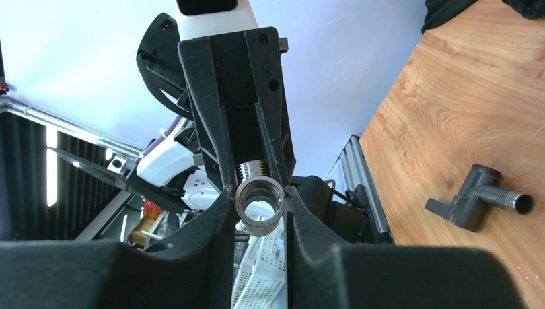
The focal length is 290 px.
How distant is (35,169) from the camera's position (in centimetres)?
293.3

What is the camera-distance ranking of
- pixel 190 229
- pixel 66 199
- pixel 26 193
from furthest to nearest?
1. pixel 66 199
2. pixel 26 193
3. pixel 190 229

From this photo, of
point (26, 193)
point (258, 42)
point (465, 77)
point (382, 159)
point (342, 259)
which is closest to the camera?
point (342, 259)

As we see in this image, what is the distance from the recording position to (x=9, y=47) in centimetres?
73.8

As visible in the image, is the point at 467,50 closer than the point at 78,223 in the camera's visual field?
Yes

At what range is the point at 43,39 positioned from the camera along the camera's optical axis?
717 mm

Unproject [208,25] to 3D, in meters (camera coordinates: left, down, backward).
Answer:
(0.046, -0.093, -0.209)

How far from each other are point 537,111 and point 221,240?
13.06 inches

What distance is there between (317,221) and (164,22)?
248 millimetres

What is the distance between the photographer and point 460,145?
0.354 m

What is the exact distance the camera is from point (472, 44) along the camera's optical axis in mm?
409

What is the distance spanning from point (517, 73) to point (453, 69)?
4.96 inches

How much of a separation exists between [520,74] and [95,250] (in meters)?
0.409

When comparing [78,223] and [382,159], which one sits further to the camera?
[78,223]

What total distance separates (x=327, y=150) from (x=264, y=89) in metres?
0.615

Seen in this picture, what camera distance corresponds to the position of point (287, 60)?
679 millimetres

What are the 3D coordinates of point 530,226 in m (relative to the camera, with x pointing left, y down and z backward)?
(-0.216, 0.060, -0.238)

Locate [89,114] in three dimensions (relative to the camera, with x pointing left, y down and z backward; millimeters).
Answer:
(512, -113, -809)

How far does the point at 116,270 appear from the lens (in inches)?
1.49

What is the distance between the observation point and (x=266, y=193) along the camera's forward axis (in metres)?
0.146

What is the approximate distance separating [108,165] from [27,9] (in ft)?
1.366

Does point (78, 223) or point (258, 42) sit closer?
point (258, 42)

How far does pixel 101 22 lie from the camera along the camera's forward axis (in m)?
0.680
